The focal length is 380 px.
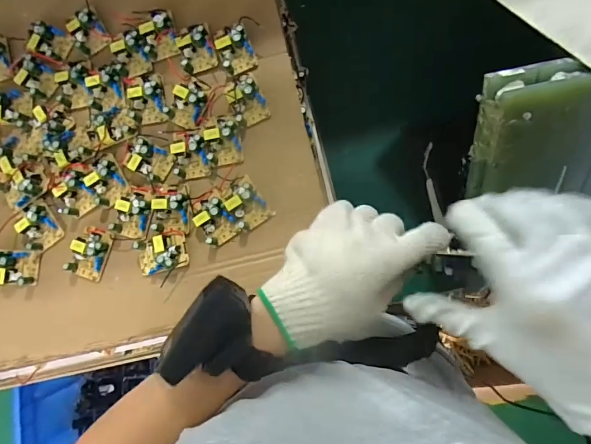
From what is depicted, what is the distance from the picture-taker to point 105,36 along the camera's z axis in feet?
1.371

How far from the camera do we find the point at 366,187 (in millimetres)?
495

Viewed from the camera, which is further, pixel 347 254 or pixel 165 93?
pixel 165 93

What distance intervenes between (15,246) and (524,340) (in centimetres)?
47.1

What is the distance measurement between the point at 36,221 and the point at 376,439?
1.263 ft

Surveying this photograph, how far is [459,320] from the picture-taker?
242 mm

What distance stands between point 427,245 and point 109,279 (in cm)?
31.7

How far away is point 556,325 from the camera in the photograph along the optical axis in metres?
0.195

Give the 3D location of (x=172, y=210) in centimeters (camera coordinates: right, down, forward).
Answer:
(-12.5, -1.2, 38.7)

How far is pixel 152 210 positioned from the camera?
1.263 ft

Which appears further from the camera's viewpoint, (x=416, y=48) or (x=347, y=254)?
(x=416, y=48)

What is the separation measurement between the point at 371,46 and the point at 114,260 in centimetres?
39.5

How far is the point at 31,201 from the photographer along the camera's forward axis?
39.8 cm

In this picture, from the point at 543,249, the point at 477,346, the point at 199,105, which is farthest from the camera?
the point at 199,105

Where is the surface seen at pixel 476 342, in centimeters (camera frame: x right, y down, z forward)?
(11.3, 7.5, 23.8)

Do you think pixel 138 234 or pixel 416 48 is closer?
pixel 138 234

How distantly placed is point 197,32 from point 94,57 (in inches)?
4.82

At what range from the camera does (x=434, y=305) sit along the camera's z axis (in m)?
0.252

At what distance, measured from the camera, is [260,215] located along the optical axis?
0.382 meters

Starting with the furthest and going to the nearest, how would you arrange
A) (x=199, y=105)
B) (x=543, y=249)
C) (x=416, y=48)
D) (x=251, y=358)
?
(x=416, y=48)
(x=199, y=105)
(x=251, y=358)
(x=543, y=249)

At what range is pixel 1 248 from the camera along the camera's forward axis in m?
0.400

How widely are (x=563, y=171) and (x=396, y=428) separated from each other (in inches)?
10.31

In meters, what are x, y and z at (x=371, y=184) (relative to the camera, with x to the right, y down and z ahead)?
(0.099, -0.049, 0.494)
